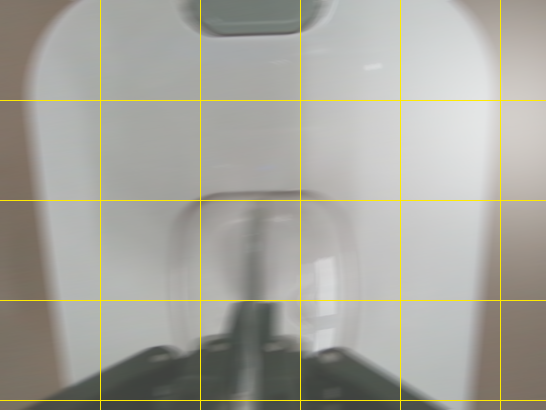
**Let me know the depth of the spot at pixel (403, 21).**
The picture puts the spot at pixel (403, 21) at a depth of 0.158 metres.

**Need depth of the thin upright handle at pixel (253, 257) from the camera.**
In this image, the depth of the thin upright handle at pixel (253, 257) is roughly 0.174 metres.

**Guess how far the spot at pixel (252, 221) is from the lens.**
The estimated depth of the spot at pixel (252, 221) from the camera is 0.178 metres.

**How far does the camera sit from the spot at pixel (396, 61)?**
In this image, the depth of the spot at pixel (396, 61) is roughly 0.162 metres.

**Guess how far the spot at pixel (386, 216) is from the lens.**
Measured from the camera, the spot at pixel (386, 216) is 0.178 metres away.

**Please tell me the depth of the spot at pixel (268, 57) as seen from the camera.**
From where the picture was taken, the spot at pixel (268, 57) is about 0.166 metres away.

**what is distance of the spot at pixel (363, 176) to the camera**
The range from the camera to the spot at pixel (363, 176) is 0.175 metres.

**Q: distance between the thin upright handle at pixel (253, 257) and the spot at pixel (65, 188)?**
The distance separating the thin upright handle at pixel (253, 257) and the spot at pixel (65, 188) is roughly 0.117 metres.

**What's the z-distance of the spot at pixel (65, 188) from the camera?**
The camera is separated from the spot at pixel (65, 188) by 0.189 metres.

